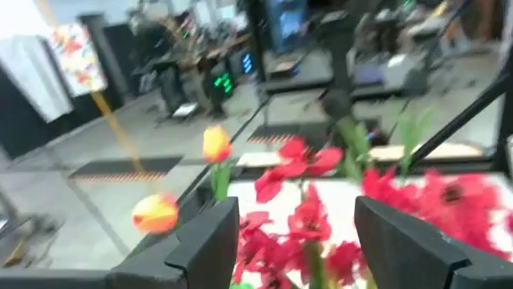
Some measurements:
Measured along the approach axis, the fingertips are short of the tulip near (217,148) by 26.3 centimetres.
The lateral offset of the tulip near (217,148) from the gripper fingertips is 7.9 centimetres to the left.
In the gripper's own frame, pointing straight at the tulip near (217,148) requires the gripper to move down.
